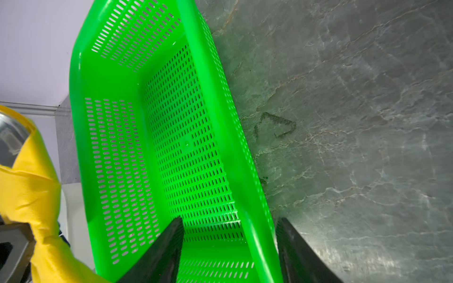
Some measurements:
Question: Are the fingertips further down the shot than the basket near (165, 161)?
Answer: Yes.

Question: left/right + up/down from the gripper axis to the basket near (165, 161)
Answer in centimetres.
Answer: Left: 11 centimetres, then down: 7 centimetres.

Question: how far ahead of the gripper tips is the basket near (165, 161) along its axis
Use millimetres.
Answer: 169 millimetres.

